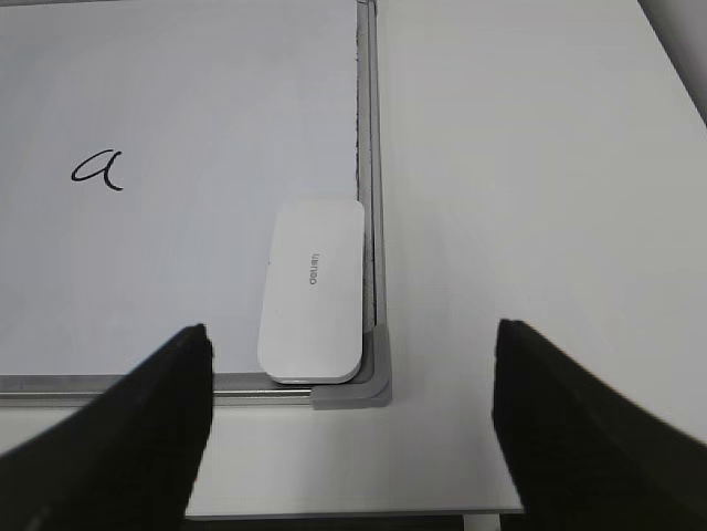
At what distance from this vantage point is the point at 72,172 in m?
0.457

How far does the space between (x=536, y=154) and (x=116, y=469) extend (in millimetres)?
428

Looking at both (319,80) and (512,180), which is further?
(319,80)

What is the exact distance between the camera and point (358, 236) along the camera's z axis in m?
0.375

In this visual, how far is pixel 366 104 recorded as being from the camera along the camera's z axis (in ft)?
1.585

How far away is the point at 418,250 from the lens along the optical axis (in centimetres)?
40.0

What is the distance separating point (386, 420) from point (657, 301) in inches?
7.89

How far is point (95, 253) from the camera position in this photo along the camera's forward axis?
0.408m

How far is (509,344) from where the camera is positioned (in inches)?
4.14

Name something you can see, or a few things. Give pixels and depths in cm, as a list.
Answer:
- white table [529,199]: 42.3 cm

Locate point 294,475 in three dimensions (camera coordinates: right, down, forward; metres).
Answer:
(-0.036, 0.133, 0.315)

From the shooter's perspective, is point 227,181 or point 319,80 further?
point 319,80

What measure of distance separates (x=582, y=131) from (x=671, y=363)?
0.685ft

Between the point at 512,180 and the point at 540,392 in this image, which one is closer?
the point at 540,392

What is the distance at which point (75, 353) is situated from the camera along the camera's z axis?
36.1 cm

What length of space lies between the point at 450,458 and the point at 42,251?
0.327 m

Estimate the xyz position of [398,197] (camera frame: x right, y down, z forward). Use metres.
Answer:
(0.034, -0.038, 0.430)

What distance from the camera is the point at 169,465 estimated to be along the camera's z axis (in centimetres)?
9.7
